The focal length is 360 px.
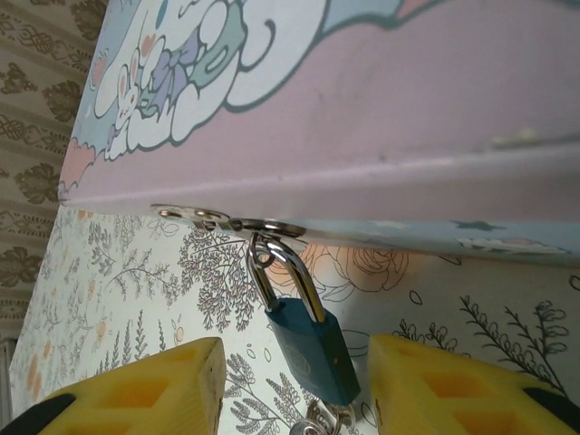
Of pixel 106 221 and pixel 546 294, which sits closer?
pixel 546 294

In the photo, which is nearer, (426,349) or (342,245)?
(426,349)

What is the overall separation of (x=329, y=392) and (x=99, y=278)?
27.6 centimetres

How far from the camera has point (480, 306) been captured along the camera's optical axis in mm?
88

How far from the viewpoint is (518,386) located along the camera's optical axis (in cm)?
6.4

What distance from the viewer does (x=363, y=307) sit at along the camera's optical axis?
112 mm

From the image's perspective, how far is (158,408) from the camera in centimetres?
6.0

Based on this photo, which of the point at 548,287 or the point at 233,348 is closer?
the point at 548,287

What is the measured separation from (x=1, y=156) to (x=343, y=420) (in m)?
0.65

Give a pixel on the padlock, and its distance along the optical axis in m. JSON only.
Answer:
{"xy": [313, 349], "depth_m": 0.090}

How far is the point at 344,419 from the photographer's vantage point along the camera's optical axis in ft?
0.35

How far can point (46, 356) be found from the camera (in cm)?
37.5

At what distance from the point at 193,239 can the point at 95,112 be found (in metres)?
0.09

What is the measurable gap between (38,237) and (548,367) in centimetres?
69.6

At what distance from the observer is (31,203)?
568 mm

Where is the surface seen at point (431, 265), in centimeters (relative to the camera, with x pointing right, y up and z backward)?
(3.9, -1.4, -9.9)

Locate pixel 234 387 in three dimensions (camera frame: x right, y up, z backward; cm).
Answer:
(-2.4, -7.1, -14.7)

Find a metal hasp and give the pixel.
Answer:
[227, 221]

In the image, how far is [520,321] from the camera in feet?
0.27
